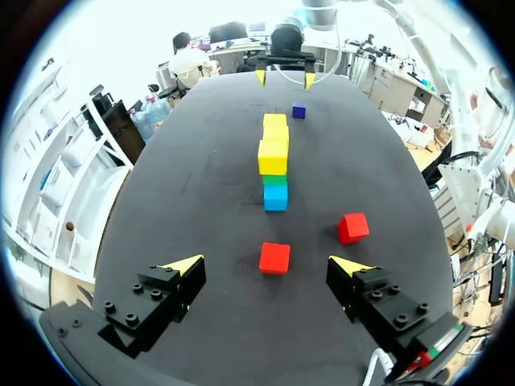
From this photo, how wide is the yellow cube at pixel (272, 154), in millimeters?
30mm
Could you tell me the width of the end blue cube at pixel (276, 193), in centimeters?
3.0cm
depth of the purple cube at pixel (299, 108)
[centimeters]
34.3cm
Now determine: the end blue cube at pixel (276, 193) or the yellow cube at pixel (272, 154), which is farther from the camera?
the end blue cube
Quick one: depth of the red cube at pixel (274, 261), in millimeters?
173mm
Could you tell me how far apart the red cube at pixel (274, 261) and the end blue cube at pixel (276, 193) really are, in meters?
0.087m
